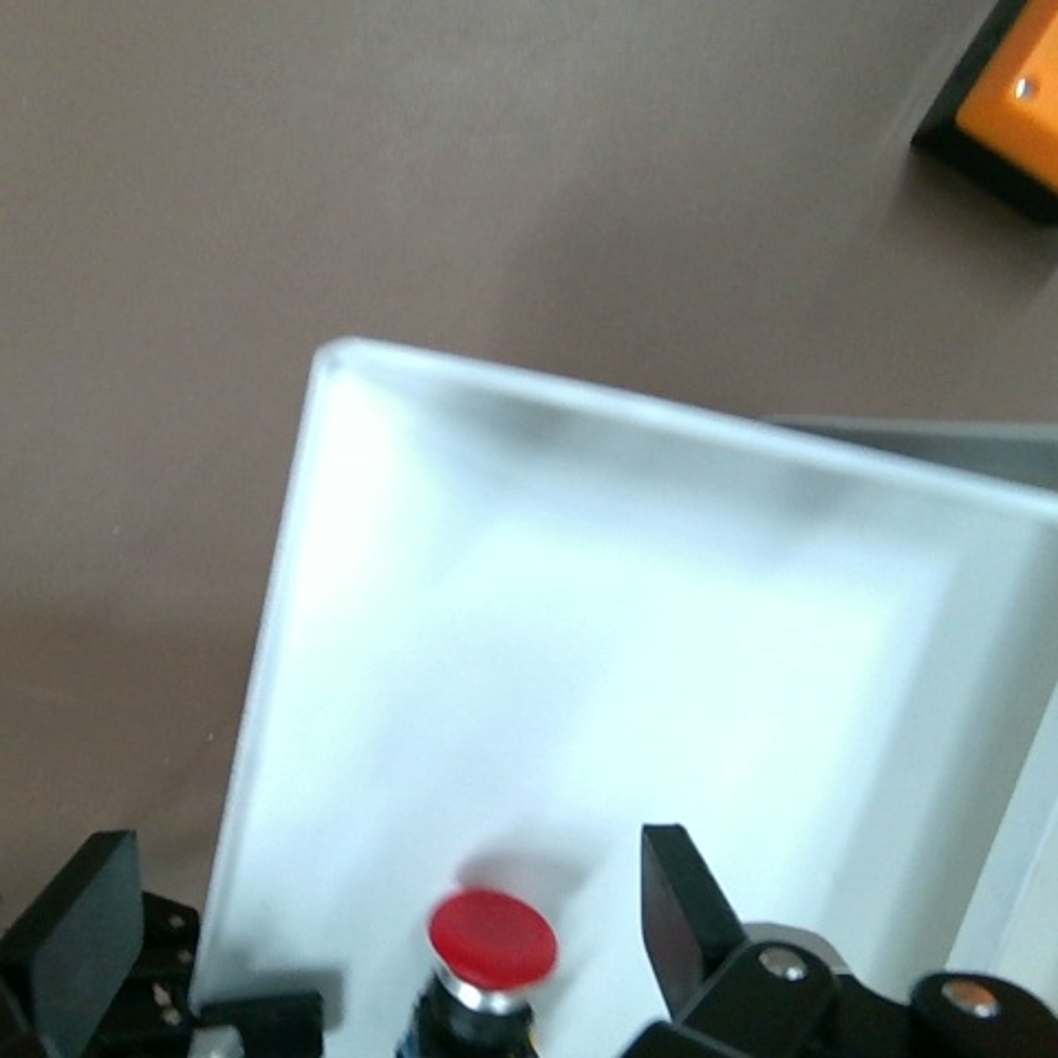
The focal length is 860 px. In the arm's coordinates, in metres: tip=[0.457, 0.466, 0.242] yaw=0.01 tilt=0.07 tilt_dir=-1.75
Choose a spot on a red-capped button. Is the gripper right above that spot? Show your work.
Red-capped button: pixel (492, 937)
Spot straight below the gripper: (406, 705)
Offset right in the image: about 0.023 m
Offset up in the image: about -0.069 m
Image right, in the arm's axes = (cos(yaw), sin(yaw)) = (cos(0.01), sin(0.01)) = (1.000, 0.010)
Image up, in the arm's axes = (-sin(yaw), cos(yaw)) = (-0.010, 1.000)
Move = offset right * image right + offset up * image up = 0.023 * (1.000, 0.010) + (-0.069) * (-0.010, 1.000) = (0.024, -0.069) m
Target = tip + move = (0.457, 0.466) + (0.024, -0.069) = (0.481, 0.397) m
Distance to move = sqrt(0.024^2 + (-0.069)^2) = 0.073 m
Lined up (within 0.02 m)? 0.073 >= 0.02, so no
